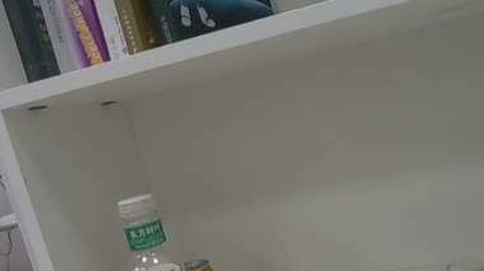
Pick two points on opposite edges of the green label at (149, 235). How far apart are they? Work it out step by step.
Real span ≈ 3.9 cm
Edges: (127, 241), (163, 232)
Apparent span = sqrt((163 - 127)^2 + (241 - 232)^2) = 37 px
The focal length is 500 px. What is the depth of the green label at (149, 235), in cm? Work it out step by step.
Distance = focal length * real span / apparent span = 500 * 3.9 / 37 = 52.7 cm
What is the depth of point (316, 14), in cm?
42.8
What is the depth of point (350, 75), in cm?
66.2
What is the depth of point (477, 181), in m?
0.663
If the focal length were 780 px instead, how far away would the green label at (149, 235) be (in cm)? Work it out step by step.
Distance = focal length * real span / apparent span = 780 * 3.9 / 37 = 82.2 cm
